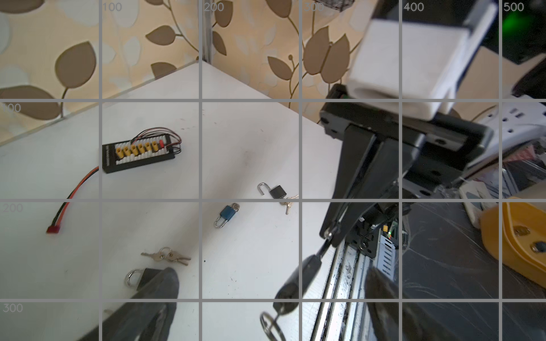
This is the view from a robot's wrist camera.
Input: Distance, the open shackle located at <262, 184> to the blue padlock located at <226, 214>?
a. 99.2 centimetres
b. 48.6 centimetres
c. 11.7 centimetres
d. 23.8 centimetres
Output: c
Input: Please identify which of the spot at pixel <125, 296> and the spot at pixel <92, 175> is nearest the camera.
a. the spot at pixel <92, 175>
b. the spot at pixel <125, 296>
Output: b
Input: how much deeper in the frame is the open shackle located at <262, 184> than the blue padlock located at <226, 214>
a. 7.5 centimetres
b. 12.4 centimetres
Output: a
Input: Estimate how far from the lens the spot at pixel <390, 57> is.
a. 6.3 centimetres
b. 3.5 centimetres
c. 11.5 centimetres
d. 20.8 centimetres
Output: a
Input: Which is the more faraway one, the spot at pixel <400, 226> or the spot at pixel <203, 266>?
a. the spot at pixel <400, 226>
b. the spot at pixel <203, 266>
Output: a
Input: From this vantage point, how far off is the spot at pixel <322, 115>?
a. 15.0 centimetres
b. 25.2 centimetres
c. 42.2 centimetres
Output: a
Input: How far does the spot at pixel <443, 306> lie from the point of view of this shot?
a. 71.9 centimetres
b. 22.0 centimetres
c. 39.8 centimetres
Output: c
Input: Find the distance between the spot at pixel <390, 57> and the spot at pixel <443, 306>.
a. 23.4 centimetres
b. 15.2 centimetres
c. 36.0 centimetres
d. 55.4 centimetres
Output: d
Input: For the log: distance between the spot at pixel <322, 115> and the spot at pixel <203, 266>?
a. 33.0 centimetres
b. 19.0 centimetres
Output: a
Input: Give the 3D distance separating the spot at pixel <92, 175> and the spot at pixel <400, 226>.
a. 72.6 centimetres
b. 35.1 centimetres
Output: a
